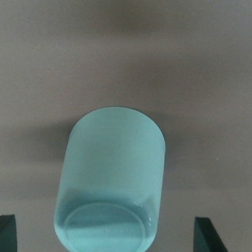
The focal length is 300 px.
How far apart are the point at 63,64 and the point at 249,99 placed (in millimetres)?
133

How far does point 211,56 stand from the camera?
0.657 ft

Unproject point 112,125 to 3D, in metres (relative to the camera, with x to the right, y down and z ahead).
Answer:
(-0.009, -0.001, 0.203)

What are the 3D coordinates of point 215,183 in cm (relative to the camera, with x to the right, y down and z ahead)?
(7.3, 4.7, 24.8)

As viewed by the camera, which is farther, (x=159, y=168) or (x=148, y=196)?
(x=159, y=168)

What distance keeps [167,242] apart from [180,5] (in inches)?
8.13

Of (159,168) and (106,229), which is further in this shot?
(159,168)

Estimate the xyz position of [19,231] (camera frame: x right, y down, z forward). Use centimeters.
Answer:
(-9.7, 9.7, 28.0)

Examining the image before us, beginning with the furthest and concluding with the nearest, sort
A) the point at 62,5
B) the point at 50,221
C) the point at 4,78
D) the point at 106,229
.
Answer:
the point at 50,221 > the point at 4,78 > the point at 62,5 > the point at 106,229

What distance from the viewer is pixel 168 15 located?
0.620 ft

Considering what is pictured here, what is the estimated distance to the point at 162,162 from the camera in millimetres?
212

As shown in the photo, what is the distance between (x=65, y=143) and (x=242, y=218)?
0.547ft

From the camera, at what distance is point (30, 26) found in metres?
0.20

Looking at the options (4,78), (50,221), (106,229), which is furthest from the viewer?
(50,221)

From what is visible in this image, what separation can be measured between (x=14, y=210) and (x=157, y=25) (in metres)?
0.20

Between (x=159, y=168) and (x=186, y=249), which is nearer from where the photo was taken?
(x=159, y=168)

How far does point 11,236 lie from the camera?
14.7 centimetres

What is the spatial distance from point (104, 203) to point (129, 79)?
9.1 centimetres

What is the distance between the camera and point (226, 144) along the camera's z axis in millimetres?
231

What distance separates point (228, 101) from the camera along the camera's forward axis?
0.21 m

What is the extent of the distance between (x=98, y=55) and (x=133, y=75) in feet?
0.09

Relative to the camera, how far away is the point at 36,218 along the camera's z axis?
27.2 centimetres

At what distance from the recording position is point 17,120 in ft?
0.75
